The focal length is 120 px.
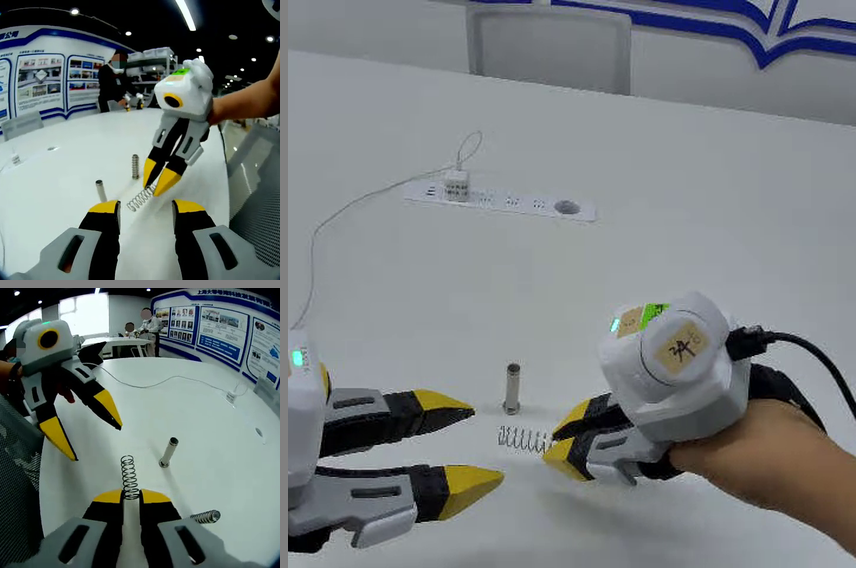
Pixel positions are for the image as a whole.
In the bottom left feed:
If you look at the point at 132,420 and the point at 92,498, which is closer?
the point at 92,498

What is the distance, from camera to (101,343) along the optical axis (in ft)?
1.53

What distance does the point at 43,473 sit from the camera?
0.15 m

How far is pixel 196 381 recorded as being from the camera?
456 mm

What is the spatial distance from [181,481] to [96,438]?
0.16 metres

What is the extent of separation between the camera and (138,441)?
219 millimetres

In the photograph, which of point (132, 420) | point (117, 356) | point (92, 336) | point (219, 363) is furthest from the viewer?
point (92, 336)

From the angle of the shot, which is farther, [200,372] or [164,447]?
[200,372]

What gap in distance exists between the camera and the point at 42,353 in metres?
0.09

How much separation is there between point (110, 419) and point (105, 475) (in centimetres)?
8.9

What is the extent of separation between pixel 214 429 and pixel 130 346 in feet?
8.08

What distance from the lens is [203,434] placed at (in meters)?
0.24

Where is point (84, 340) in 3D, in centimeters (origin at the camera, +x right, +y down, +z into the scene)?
(-156.1, -258.9, 263.4)

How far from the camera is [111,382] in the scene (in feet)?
1.26

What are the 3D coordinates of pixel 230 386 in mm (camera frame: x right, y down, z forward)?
(494, -226, 511)

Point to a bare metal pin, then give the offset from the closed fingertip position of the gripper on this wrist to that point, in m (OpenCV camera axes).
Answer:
(167, 452), offset (0.041, -0.034, 0.037)

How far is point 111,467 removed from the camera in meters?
0.18

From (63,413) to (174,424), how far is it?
26.3 centimetres
